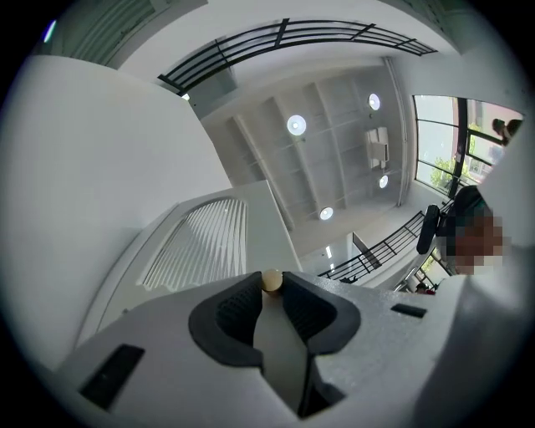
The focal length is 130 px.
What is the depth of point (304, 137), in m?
3.957
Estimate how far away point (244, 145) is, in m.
3.962
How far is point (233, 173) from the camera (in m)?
4.421
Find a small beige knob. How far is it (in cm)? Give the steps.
Pixel: (271, 279)
Edges: (272, 269), (272, 292)
Size in the image = 292 − 269 = 23 px
Physical size ≈ 1.6 cm
Distance from the camera = focal length × physical size ÷ size in the image = 130 × 1.6 ÷ 23 = 9.0 cm
